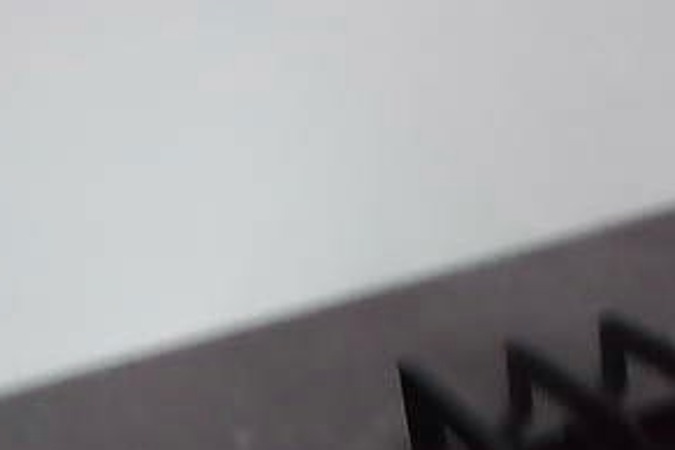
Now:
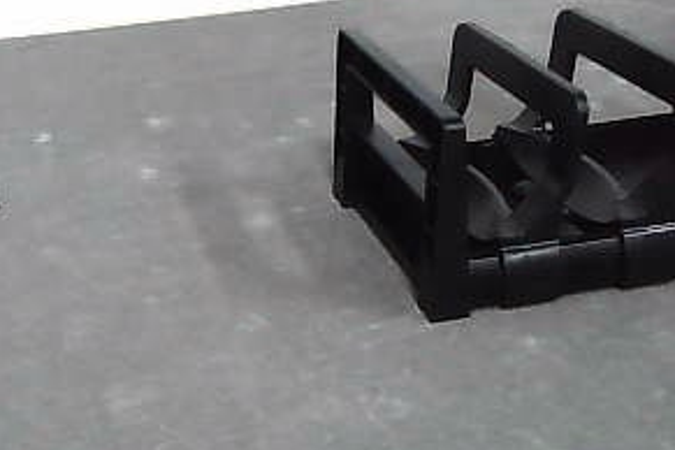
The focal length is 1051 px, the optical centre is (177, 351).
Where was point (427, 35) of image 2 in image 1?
[484, 315]
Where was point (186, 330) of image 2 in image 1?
out of view
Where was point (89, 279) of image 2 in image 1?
out of view
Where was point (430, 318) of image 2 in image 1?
out of view
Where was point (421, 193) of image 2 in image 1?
out of view
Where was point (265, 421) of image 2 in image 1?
out of view
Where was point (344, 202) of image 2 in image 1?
out of view
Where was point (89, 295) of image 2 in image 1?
out of view
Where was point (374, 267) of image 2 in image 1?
out of view
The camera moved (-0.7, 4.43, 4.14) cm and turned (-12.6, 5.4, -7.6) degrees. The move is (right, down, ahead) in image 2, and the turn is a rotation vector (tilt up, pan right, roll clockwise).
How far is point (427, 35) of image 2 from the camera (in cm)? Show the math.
Same point in image 1: (484, 315)
Lens distortion: small
Corrected for the turn = (484, 315) rotated by (12.6, -5.4, 7.6) degrees = (403, 117)
Parallax in y = 117 - 35 = 82 px
Pixels from centre = 117 - 351 = -234 px
Depth = (focal length * move down - pixels from centre * move ahead) / parallax = (1051 * 4.43 - (-234) * 4.14) / 82 = (4655.93 - (-968.76)) / 82 = 5624.69 / 82 = 68.6 cm
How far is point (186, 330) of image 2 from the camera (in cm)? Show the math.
Same point in image 1: out of view, so can't triangulate
Depth by eye: about 40.2 cm
